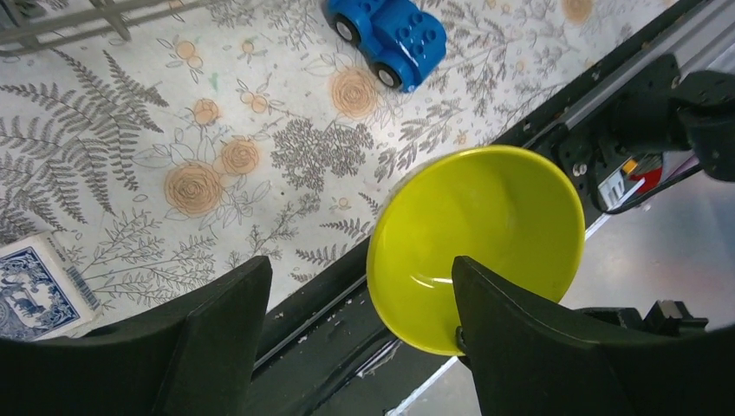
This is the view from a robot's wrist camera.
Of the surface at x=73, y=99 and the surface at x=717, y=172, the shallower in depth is the surface at x=73, y=99.
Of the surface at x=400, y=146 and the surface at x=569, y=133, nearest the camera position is the surface at x=400, y=146.
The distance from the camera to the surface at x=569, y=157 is 38.6 centimeters.
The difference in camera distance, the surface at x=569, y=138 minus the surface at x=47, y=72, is 14.5 centimeters.
